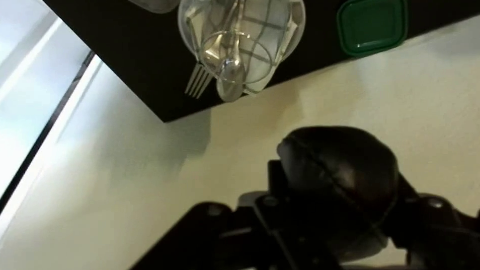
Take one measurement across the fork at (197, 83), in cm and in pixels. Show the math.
Actual span ≈ 3.7 cm
Opposite edges: (191, 96), (205, 69)
Span in the image = √((205 - 191)² + (96 - 69)²) = 30 px
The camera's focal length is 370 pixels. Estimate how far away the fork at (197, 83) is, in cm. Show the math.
Distance = focal length × actual span / span in the image = 370 × 3.7 / 30 = 45.6 cm
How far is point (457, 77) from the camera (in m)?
0.451
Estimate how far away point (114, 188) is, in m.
0.668
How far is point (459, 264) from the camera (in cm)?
8.9
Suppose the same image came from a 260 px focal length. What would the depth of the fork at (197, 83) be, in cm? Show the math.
Distance = focal length × actual span / span in the image = 260 × 3.7 / 30 = 32.1 cm
